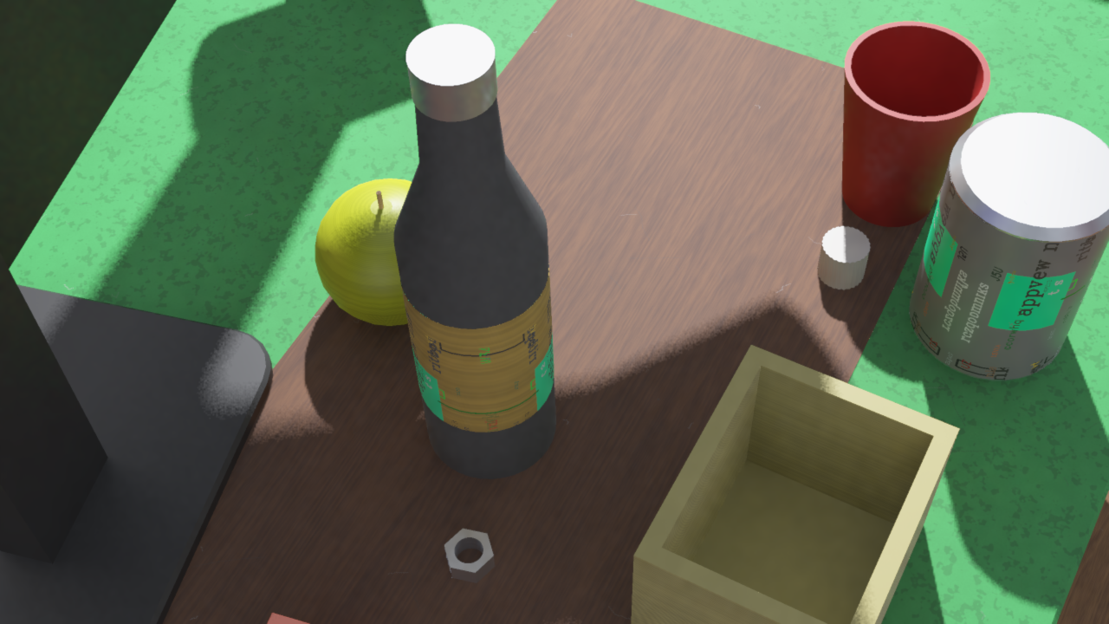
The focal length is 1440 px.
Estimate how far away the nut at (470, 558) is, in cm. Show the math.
Physical size ≈ 2.4 cm
Opposite edges: (462, 529), (477, 582)
Size in pixels = sqrt((477 - 462)^2 + (582 - 529)^2) = 55 px
Distance from the camera = focal length * physical size / size in pixels = 1440 * 2.4 / 55 = 62.8 cm
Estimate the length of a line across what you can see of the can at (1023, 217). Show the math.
Physical size ≈ 12.5 cm
Opposite edges: (978, 377), (1053, 116)
Size in pixels = sqrt((1053 - 978)^2 + (377 - 116)^2) = 272 px
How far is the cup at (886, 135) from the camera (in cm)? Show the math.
Physical size ≈ 10.1 cm
Opposite edges: (851, 210), (938, 26)
Size in pixels = sqrt((938 - 851)^2 + (210 - 26)^2) = 204 px
Distance from the camera = focal length * physical size / size in pixels = 1440 * 10.1 / 204 = 71.3 cm
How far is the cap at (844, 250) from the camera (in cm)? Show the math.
Physical size ≈ 3.0 cm
Opposite edges: (836, 287), (850, 227)
Size in pixels = sqrt((850 - 836)^2 + (287 - 227)^2) = 62 px
Distance from the camera = focal length * physical size / size in pixels = 1440 * 3.0 / 62 = 69.7 cm
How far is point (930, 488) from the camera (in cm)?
55.4
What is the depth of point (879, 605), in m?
0.53
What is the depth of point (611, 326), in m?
0.70
